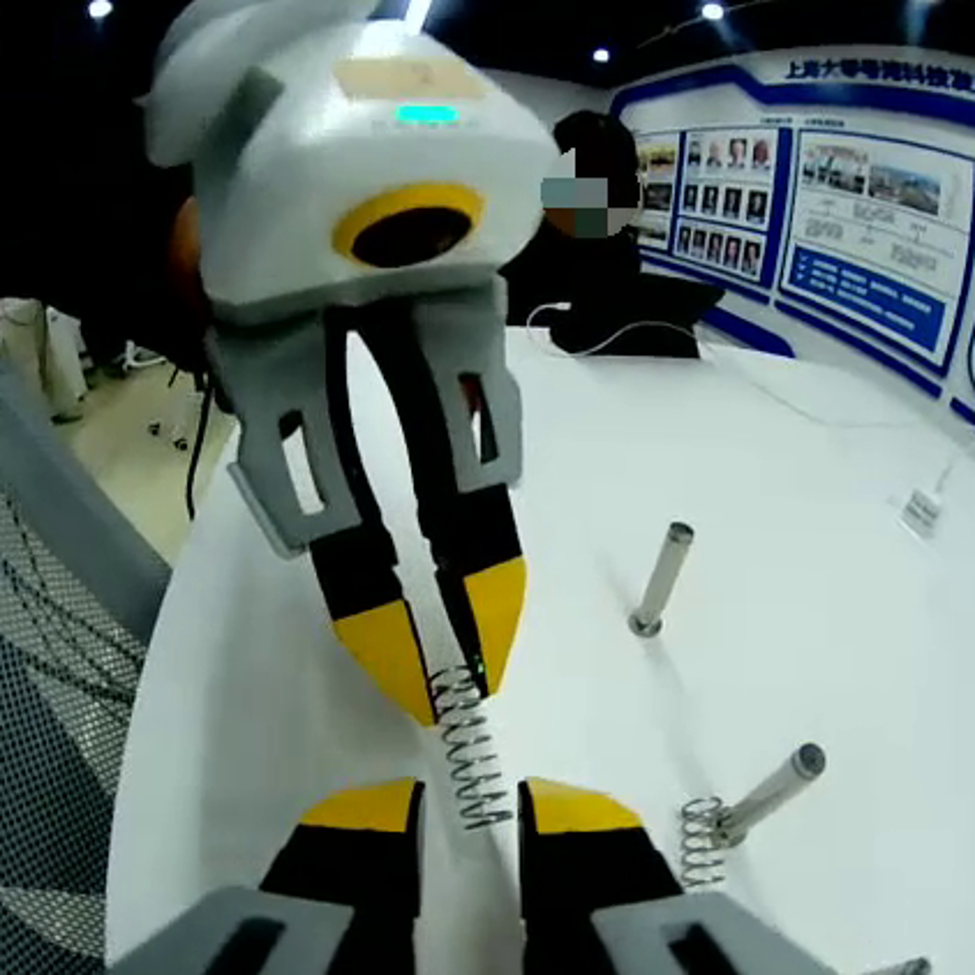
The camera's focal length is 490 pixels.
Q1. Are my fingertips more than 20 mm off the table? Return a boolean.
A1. true

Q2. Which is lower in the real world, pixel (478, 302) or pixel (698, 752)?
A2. pixel (698, 752)

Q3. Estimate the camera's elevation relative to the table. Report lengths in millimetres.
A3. 166 mm

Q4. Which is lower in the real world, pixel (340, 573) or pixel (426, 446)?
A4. pixel (340, 573)

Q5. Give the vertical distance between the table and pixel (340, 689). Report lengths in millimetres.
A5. 0 mm

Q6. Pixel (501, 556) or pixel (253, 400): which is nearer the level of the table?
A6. pixel (501, 556)

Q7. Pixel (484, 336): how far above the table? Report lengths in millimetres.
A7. 131 mm

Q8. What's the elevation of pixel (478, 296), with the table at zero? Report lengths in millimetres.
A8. 142 mm

